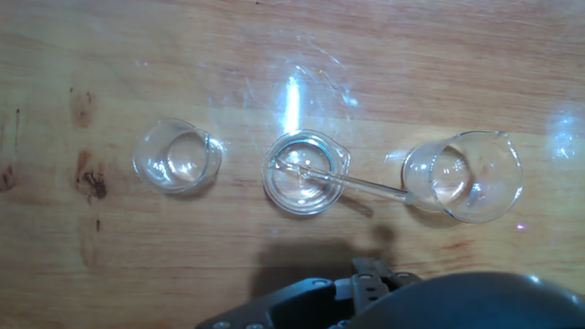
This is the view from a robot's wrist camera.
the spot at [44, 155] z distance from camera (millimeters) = 506
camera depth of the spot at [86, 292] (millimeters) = 506
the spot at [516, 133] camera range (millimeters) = 512
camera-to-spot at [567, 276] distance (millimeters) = 513
